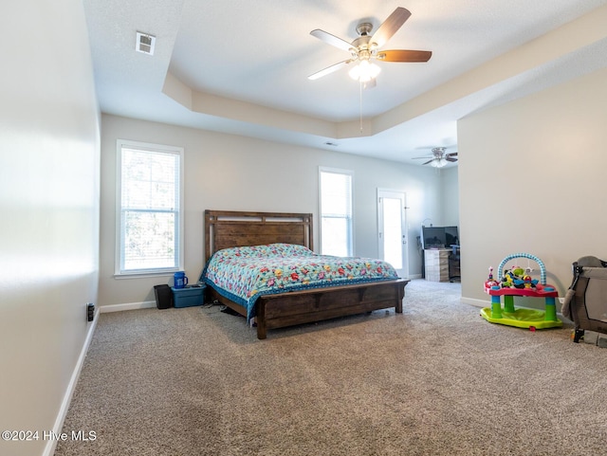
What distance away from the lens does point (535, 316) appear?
3482 mm

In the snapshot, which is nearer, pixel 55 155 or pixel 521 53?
pixel 55 155

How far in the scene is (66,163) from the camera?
1821mm

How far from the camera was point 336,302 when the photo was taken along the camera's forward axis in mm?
3469

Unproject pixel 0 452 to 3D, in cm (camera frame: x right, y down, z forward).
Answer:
(-84, 62, 85)

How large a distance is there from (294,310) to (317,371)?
958mm

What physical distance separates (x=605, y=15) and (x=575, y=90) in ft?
2.82

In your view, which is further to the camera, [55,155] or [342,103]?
[342,103]

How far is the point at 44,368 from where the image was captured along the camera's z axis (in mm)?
1328

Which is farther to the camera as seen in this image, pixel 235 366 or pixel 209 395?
pixel 235 366

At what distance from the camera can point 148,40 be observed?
2764 millimetres

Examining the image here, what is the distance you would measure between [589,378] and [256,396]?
227 centimetres

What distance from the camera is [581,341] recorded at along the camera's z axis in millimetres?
2820

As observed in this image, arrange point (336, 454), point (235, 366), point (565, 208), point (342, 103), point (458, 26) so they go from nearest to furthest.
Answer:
point (336, 454) → point (235, 366) → point (458, 26) → point (565, 208) → point (342, 103)

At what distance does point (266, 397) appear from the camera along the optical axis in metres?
1.91

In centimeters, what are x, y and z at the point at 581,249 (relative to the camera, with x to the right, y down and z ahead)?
(304, 24, 336)

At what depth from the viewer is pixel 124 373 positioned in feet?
7.43

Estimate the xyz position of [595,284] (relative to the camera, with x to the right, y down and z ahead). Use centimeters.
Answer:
(255, 50, 268)

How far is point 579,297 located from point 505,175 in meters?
1.84

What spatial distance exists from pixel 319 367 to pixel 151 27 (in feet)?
10.2

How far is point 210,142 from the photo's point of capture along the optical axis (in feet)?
16.5

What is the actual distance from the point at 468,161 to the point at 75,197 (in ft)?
15.3

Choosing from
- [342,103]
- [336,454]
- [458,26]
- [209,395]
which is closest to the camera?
[336,454]
